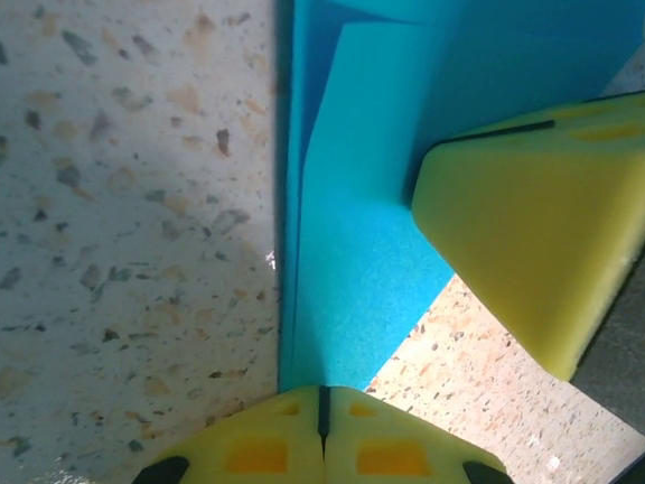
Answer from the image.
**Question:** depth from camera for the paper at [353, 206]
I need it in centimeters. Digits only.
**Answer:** 8

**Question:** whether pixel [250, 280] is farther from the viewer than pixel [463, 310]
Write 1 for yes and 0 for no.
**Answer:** 0

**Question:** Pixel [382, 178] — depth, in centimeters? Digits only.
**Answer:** 8

